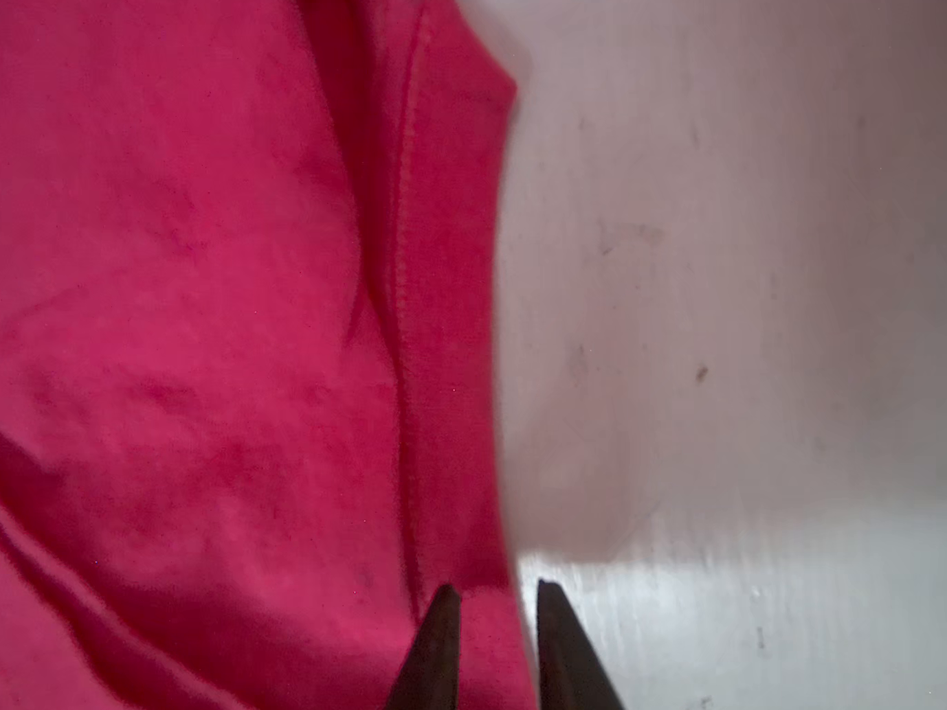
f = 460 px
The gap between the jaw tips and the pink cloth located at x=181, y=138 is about 10.8 cm.
